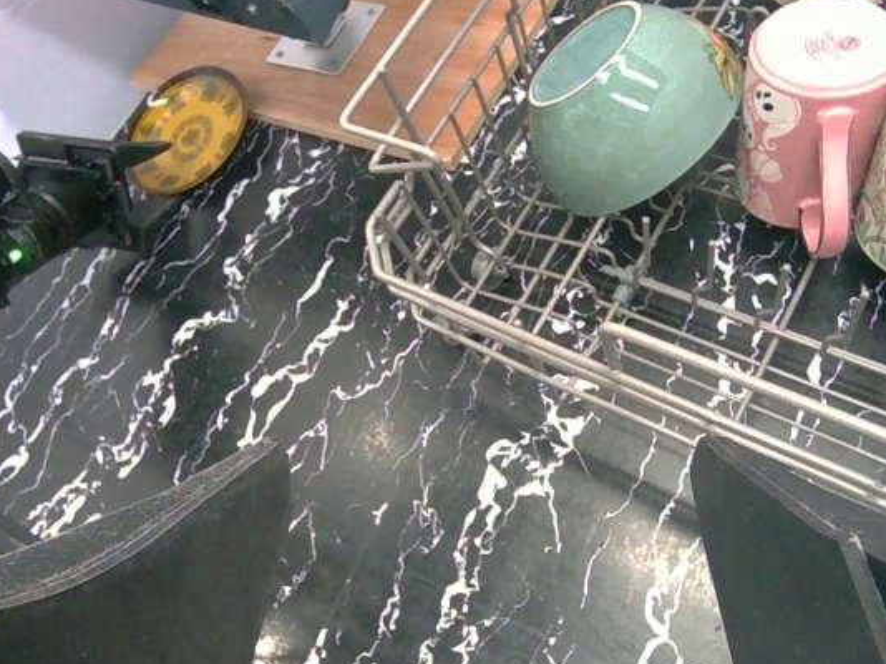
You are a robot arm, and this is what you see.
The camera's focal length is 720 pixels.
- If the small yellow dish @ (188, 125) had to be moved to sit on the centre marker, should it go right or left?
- right
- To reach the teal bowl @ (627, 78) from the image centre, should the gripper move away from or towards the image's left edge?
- away from
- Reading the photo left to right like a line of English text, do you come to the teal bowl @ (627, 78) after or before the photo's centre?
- after
